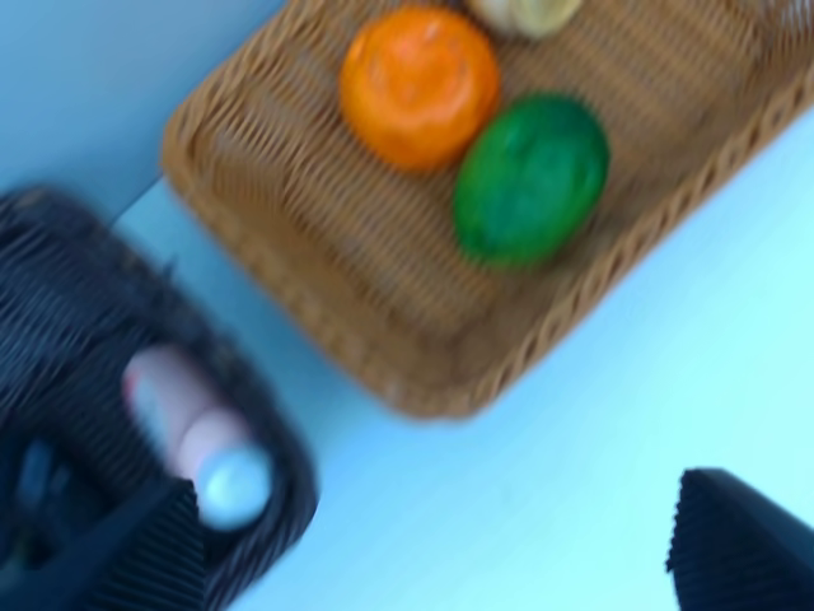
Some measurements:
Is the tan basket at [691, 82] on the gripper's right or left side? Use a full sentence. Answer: To center on the tan basket, the arm must translate right.
